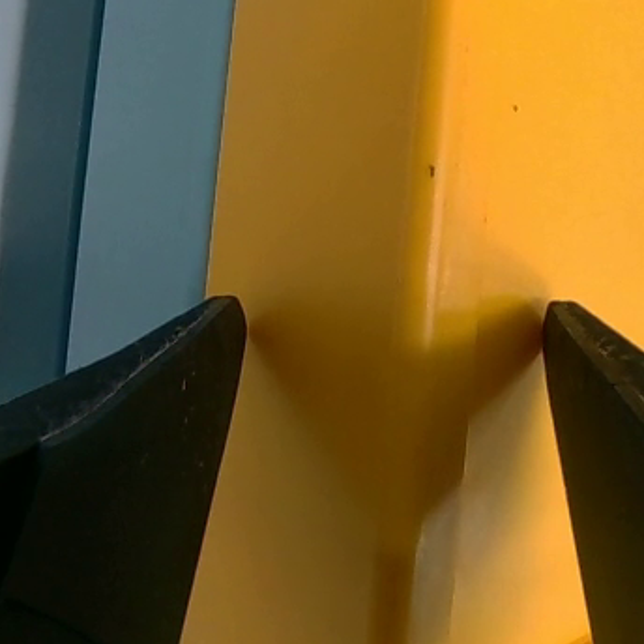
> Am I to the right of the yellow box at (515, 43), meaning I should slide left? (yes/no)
No.
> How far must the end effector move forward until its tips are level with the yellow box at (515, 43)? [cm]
3.5cm.
